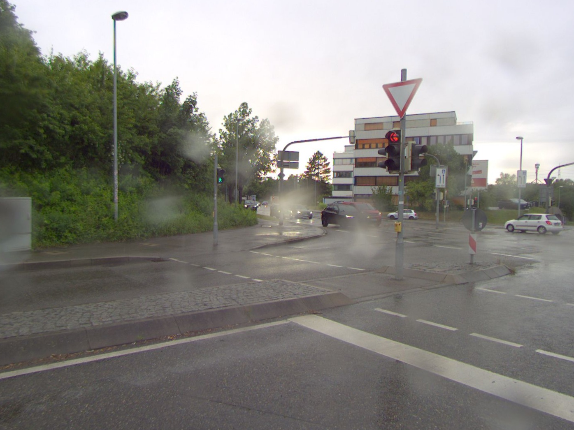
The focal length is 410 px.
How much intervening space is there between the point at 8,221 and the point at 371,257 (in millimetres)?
10372

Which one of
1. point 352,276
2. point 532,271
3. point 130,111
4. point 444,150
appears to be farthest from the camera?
point 444,150

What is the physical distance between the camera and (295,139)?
29.7m

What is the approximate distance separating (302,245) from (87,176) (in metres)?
9.82

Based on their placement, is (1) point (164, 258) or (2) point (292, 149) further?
(2) point (292, 149)

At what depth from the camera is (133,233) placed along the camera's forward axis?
15121mm

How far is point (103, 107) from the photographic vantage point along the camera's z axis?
17444mm

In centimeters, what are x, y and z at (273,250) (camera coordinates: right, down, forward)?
(-46, 111, 1305)

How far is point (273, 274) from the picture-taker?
28.5ft

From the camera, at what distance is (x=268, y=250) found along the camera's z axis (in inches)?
518

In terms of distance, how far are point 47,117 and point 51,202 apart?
3.10 metres

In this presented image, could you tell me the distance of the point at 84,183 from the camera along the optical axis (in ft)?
50.1

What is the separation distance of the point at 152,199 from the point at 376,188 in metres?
54.0

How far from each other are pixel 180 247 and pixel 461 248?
26.9 ft

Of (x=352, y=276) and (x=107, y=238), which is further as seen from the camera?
(x=107, y=238)

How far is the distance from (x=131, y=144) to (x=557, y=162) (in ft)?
124

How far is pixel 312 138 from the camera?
30.2 metres

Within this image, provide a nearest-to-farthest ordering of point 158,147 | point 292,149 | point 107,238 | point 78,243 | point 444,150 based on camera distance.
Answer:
point 78,243 → point 107,238 → point 158,147 → point 292,149 → point 444,150

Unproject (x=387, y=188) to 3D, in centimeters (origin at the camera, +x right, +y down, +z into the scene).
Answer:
(1596, -405, 6668)

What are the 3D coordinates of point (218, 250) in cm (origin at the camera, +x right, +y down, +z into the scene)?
(-222, 111, 1294)

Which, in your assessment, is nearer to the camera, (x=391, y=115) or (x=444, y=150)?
(x=391, y=115)

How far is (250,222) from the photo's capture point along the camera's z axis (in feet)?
84.7

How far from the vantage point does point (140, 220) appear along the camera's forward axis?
1550 centimetres
